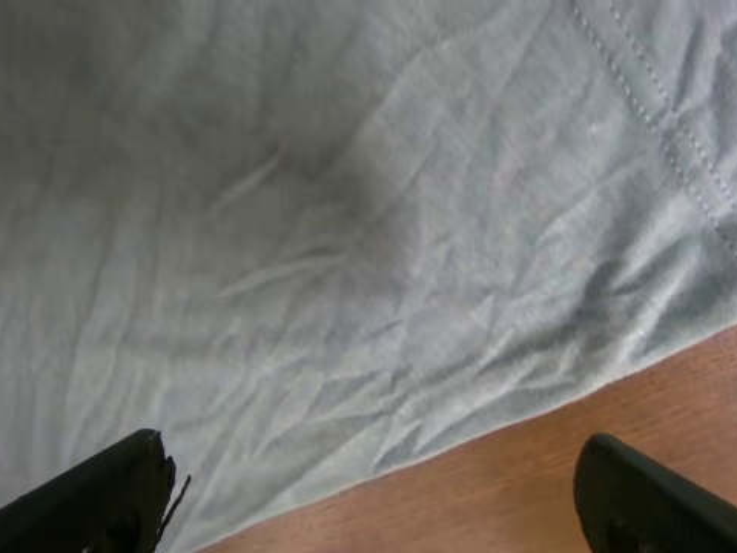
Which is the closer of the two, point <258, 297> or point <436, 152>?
Point <436, 152>.
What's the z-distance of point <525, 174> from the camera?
0.133 m.
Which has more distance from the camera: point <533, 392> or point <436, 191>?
Point <533, 392>.
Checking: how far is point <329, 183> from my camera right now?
0.145 m.
